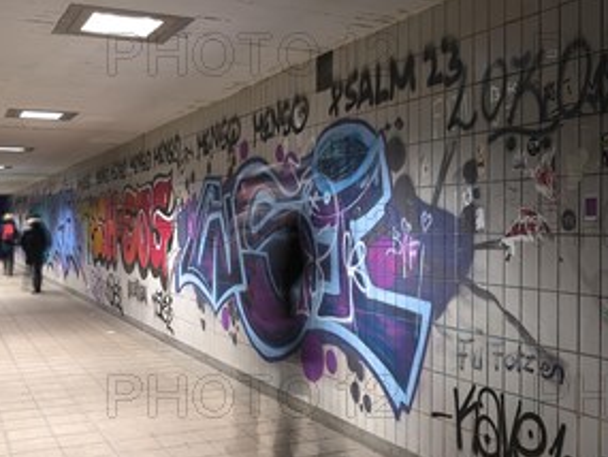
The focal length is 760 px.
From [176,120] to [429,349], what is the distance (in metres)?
6.17

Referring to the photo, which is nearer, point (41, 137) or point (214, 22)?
point (214, 22)

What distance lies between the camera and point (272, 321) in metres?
7.44

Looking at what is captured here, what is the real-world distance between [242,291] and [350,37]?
128 inches

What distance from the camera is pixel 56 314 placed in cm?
1405

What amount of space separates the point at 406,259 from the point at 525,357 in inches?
52.1

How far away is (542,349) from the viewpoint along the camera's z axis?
4.09 meters

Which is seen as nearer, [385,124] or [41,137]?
[385,124]

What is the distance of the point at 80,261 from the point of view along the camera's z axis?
56.4ft

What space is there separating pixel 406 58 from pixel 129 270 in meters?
8.50

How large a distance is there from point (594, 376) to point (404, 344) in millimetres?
1737

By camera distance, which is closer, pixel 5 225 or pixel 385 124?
pixel 385 124

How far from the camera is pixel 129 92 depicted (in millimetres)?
8267

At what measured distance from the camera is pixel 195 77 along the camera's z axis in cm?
749

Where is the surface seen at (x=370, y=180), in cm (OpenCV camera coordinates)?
(50, -35, 573)

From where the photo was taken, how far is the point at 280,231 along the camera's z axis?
7.18 m

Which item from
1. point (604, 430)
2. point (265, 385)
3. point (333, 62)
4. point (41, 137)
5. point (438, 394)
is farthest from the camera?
point (41, 137)

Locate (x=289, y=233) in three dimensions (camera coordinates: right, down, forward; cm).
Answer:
(-13, 6, 700)

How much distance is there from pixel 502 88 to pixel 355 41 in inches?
71.8

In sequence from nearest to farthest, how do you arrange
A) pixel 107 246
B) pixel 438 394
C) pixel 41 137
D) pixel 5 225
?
pixel 438 394
pixel 41 137
pixel 107 246
pixel 5 225

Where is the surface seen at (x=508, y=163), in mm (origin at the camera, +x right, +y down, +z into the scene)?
(1168, -366, 4357)

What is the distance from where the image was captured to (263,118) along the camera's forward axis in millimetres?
7599

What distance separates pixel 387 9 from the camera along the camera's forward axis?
5.15m
